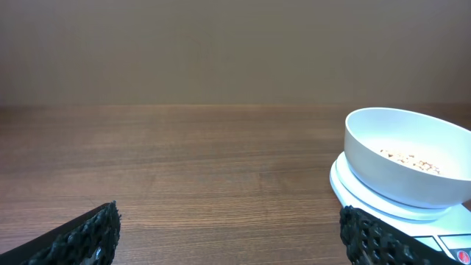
(1) Before grasping the scale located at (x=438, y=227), does the gripper need to go left? Answer yes or no.
Solution: No
(2) What vertical correction in the tool frame aligns the tool tip with the scale? Reply in plain English.
Solution: Offset is 14.7 cm down.
(3) Looking at the gripper, is the bowl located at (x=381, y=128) off to its left or its right? Reply in plain English.
Solution: Right, judging by the image.
